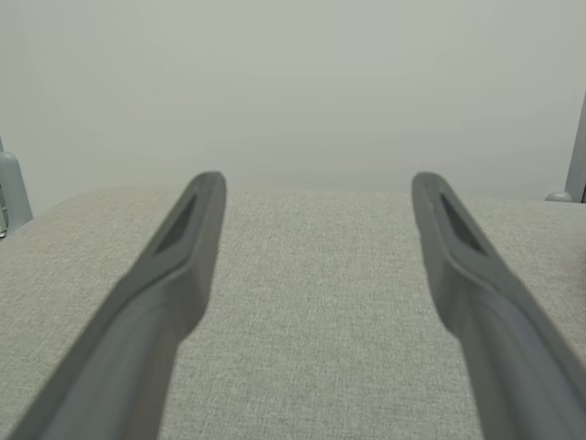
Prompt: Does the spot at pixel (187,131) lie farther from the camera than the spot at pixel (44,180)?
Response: No

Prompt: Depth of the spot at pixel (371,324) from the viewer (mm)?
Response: 306 mm

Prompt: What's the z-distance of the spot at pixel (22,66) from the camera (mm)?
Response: 811 mm

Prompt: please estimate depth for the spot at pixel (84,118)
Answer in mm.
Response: 835 mm

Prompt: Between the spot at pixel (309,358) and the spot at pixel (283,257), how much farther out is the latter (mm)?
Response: 89 mm

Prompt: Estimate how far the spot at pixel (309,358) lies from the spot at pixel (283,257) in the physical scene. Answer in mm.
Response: 103 mm

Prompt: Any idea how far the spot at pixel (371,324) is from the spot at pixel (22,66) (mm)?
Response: 776 mm

